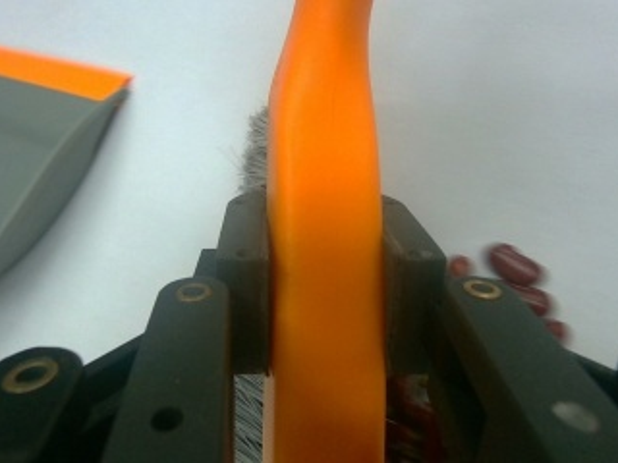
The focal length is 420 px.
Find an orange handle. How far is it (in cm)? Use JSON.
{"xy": [325, 382], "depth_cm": 8.0}
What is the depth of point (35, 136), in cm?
19.4
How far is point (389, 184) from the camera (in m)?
0.132
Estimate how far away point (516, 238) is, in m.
0.116
